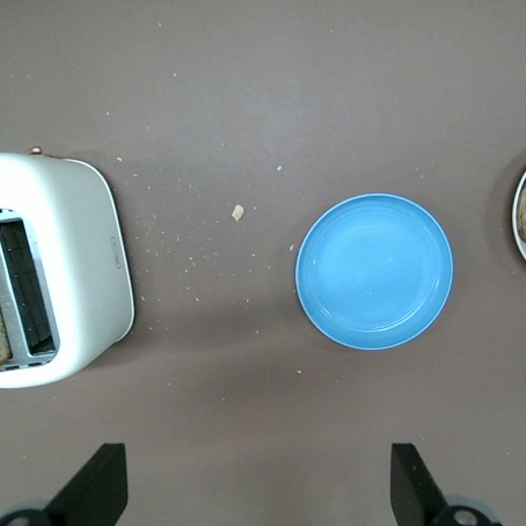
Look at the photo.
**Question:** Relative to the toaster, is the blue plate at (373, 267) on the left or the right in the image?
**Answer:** right

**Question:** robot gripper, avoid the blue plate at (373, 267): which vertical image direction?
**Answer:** down

